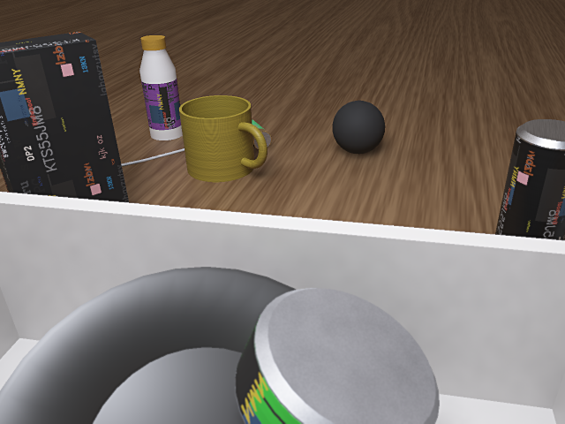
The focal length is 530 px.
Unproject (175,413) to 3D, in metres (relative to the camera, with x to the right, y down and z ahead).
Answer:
(-0.051, 0.095, 0.252)

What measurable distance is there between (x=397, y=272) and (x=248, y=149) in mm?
355

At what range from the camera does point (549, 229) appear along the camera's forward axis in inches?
15.43

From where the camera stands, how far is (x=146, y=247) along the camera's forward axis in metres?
0.330

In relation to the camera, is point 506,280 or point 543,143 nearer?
point 506,280

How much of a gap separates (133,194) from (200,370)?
36.8cm

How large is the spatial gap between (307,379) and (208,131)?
424mm

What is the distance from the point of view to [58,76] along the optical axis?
17.62 inches

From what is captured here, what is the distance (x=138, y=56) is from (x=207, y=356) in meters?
0.986

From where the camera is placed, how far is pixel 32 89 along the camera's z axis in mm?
440

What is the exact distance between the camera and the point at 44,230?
34.1 cm

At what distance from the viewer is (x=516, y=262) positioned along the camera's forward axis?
279 mm

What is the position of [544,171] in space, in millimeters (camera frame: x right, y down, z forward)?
(189, -29, 371)

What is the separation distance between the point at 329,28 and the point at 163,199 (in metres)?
0.920

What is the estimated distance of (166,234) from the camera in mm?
321

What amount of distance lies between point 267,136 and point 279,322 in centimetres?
48.9

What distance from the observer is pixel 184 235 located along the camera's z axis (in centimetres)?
31.9

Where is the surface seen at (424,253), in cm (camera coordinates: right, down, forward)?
(7.8, 2.3, 28.9)

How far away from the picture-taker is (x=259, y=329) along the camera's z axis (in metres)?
0.218
